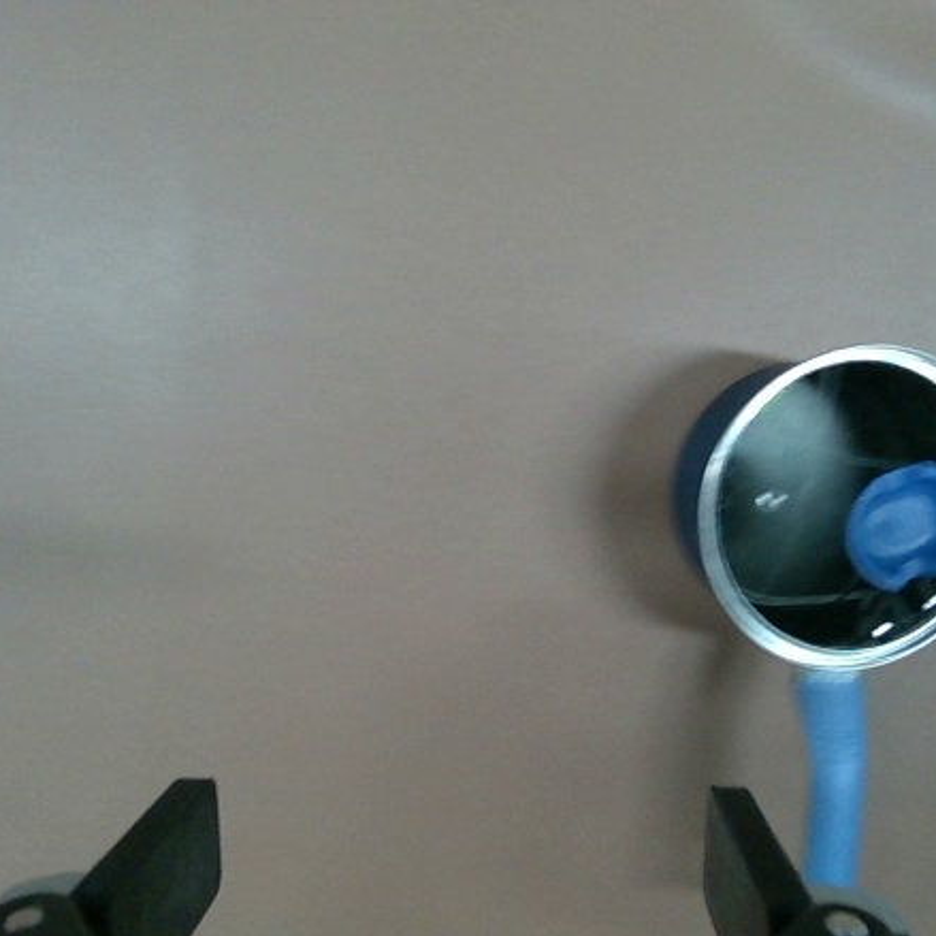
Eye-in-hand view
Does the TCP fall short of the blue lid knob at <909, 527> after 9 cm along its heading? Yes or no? yes
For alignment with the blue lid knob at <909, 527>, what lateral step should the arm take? 0.194 m to the right
